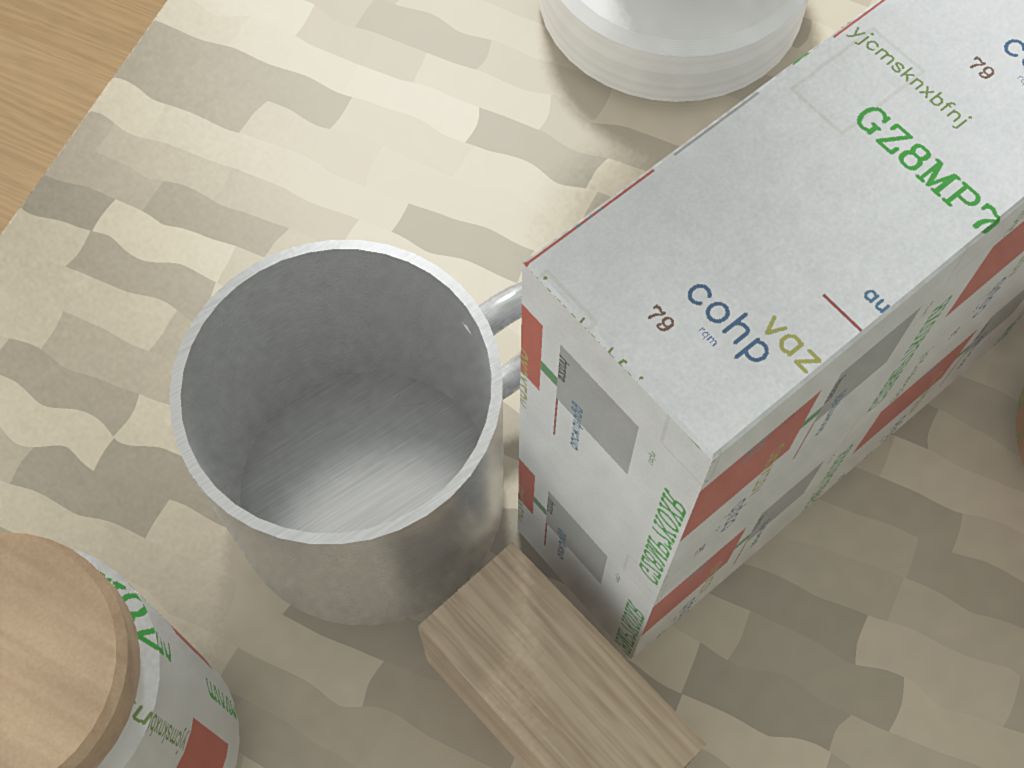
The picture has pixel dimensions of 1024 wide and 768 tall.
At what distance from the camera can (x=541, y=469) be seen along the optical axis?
357mm

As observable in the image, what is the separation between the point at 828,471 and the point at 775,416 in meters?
0.15

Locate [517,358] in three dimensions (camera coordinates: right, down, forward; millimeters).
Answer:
(2, -8, 426)

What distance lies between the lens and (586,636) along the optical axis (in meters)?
0.37

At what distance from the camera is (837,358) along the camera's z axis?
259 mm

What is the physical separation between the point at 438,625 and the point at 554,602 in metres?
0.03

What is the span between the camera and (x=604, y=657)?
1.206 ft

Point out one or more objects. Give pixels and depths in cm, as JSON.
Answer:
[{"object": "mug", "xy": [350, 425], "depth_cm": 44.2}]

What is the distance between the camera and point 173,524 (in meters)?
0.43

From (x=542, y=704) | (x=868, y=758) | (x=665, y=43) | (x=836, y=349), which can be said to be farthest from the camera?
(x=665, y=43)

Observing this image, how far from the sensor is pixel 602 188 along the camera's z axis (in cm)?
48.5

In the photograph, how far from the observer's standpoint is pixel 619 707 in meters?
0.36

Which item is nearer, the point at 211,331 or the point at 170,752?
the point at 170,752

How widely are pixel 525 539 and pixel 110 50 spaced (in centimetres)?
139.7

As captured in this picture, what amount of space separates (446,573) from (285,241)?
148 mm

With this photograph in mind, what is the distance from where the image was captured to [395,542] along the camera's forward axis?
0.35 metres

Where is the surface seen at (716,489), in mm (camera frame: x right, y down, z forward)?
(43, 22, 277)

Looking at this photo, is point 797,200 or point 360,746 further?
point 360,746
